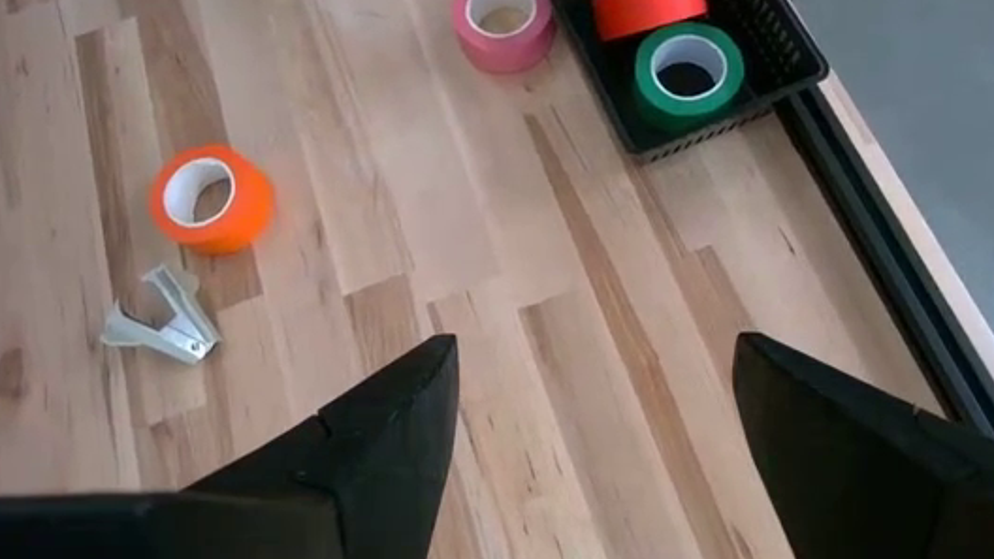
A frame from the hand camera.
**Question:** With respect to the picture, does the orange roll located at (221, 234) head down or up to reach the green roll located at (684, 44)?
**Answer:** Up.

**Question:** From the camera's view, compared with the orange roll located at (221, 234), is the black basket located at (752, 10) right or left?
**Answer:** Right.

**Question:** Is the orange roll located at (221, 234) too wide to fit between the fingers when they open to 4 cm?
**Answer:** Yes.

**Question:** Which way across the photo must the green roll located at (684, 44) be dragged so that it reaches the orange roll located at (221, 234)? Answer right or left.
**Answer:** Left.

**Question:** Image question: is the black basket located at (752, 10) up or down from the orange roll located at (221, 234)?
**Answer:** Up.

